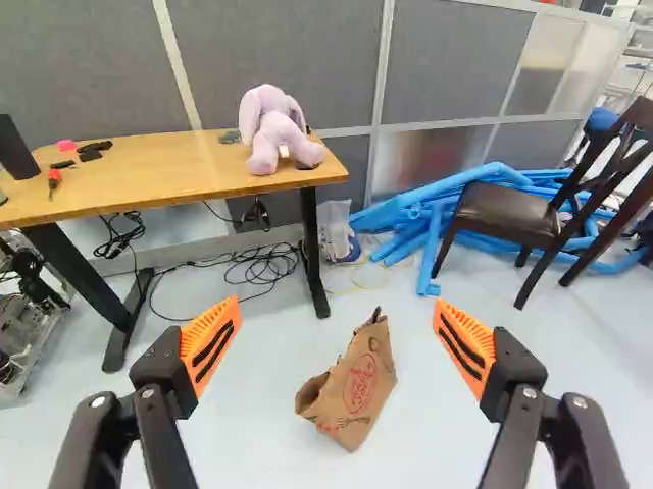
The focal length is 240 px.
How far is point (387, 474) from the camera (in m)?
0.743
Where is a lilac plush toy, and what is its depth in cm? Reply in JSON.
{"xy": [269, 132], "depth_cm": 70.2}
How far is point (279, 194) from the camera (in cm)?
137.0
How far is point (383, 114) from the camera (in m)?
1.320
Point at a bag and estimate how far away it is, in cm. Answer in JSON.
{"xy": [360, 389], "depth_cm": 77.9}
